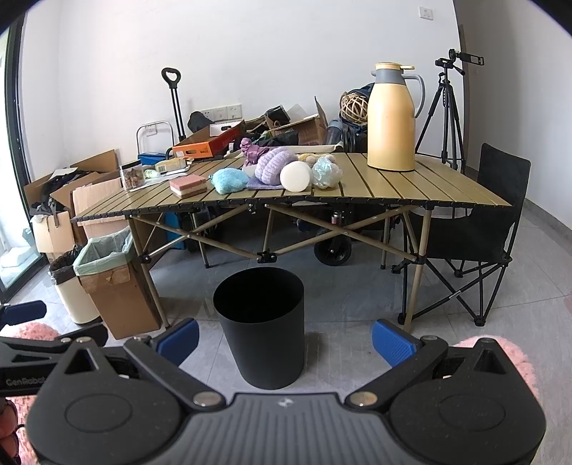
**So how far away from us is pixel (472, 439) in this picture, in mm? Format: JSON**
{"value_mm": 35}

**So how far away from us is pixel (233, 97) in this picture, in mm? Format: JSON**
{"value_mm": 1354}

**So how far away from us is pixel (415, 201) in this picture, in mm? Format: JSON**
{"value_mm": 472}

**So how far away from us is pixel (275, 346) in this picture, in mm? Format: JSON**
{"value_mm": 577}

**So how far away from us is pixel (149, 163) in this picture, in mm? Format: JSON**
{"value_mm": 1428}

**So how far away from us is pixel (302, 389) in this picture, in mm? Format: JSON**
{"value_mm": 671}

